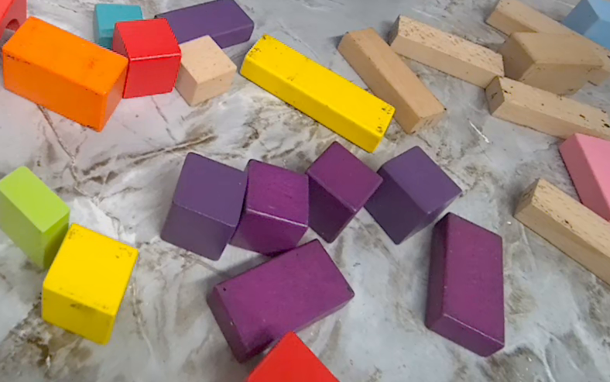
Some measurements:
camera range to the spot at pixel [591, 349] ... 31.0 cm
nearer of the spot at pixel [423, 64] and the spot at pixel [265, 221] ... The spot at pixel [265, 221]
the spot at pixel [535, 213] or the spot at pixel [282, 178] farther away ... The spot at pixel [535, 213]
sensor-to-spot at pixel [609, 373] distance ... 30.6 cm
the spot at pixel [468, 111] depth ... 38.4 cm
